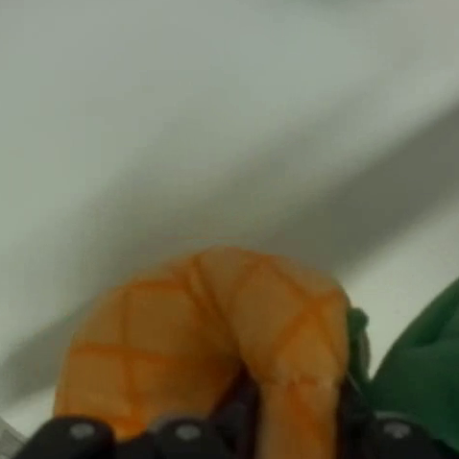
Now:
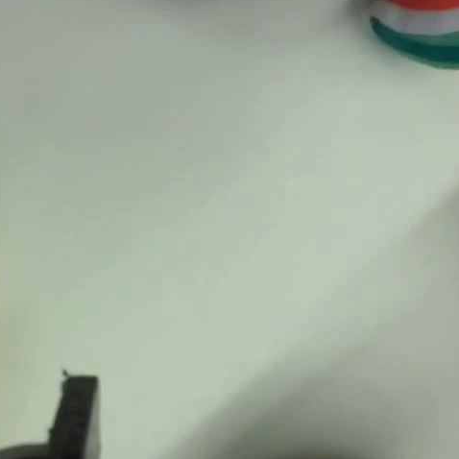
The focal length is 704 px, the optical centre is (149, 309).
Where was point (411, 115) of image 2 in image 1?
[329, 46]
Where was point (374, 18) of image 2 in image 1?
out of view
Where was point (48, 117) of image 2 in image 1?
out of view
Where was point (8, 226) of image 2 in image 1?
out of view
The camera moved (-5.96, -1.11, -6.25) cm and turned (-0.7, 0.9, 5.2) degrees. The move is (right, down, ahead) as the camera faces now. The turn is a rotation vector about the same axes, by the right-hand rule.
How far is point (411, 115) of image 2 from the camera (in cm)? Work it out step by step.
Match in image 1: (329, 46)
Lens distortion: small
With the camera's turn undone = (329, 46) rotated by (0.7, -0.9, -5.2) degrees = (293, 22)
Disparity in x = 293 - 411 = -118 px
Pixels from centre = 293 - 149 = 144 px
Depth = (focal length * move right - pixels from centre * move ahead) / disparity = (704 * (-5.96) - 144 * (-6.25)) / (-118) = (-4195.84 - (-900)) / (-118) = -3295.84 / (-118) = 27.9 cm
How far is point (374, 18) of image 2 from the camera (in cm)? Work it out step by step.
Match in image 1: out of view, so can't triangulate
Depth by eye ~ 25.5 cm
